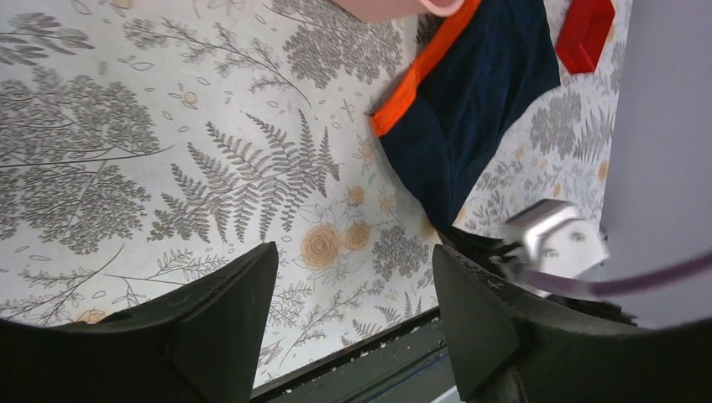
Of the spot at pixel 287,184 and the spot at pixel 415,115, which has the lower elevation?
spot at pixel 287,184

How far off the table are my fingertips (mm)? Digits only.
154

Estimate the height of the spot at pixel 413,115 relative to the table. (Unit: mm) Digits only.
20

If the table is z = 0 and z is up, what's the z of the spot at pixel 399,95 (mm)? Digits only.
15

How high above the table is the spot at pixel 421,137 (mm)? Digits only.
25

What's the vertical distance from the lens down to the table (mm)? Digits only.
270

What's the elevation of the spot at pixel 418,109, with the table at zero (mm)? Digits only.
20

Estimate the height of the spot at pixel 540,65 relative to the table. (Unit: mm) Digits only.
15

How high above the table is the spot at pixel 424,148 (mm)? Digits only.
27

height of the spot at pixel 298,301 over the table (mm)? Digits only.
0

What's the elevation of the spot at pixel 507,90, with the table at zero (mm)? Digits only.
17

